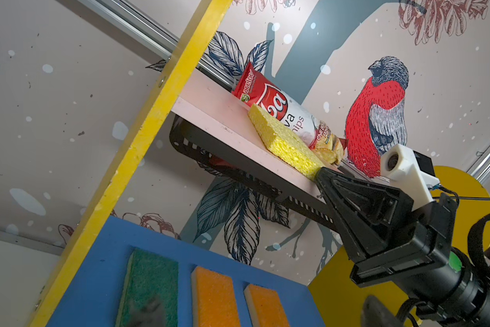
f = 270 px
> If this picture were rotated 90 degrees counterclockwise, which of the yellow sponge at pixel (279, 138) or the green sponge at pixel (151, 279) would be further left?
the yellow sponge
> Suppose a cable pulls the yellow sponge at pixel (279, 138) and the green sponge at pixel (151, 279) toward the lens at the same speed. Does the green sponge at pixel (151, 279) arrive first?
no
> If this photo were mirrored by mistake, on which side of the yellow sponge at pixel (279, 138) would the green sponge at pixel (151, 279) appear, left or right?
right
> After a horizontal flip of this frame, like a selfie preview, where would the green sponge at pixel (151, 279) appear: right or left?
right
